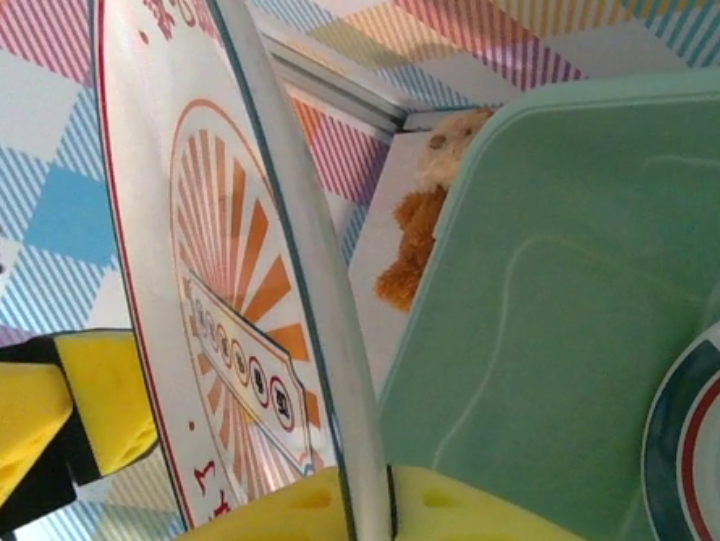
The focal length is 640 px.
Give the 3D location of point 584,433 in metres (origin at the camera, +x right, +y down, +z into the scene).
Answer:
(0.126, 0.091, 0.357)

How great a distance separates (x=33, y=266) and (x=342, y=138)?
384 millimetres

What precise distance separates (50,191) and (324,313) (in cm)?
67.6

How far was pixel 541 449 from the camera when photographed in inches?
13.56

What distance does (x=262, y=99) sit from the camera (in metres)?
0.066

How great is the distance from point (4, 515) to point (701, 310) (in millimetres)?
363

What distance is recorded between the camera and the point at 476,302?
1.014 ft

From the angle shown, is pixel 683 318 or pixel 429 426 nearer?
pixel 429 426

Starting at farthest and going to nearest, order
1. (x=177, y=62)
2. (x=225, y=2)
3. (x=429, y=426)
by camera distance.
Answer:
(x=429, y=426) > (x=177, y=62) > (x=225, y=2)

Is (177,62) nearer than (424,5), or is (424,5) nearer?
(177,62)

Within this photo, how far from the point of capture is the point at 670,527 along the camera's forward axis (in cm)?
34.3

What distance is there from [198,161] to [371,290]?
0.558 metres

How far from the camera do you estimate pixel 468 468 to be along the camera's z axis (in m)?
0.324

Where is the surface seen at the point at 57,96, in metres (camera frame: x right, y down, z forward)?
(-0.308, -0.177, 0.643)

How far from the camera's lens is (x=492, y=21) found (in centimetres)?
47.3

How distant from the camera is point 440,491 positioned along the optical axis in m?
0.081

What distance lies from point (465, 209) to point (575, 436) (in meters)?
0.151

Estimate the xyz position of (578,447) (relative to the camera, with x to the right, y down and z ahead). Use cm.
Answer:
(12.3, 9.9, 35.7)

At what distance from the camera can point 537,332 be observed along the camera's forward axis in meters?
0.329

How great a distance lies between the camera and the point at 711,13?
0.357 m

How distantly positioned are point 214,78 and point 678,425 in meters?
0.338

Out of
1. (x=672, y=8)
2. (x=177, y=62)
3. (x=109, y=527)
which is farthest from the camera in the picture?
(x=109, y=527)

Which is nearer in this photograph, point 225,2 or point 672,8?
point 225,2
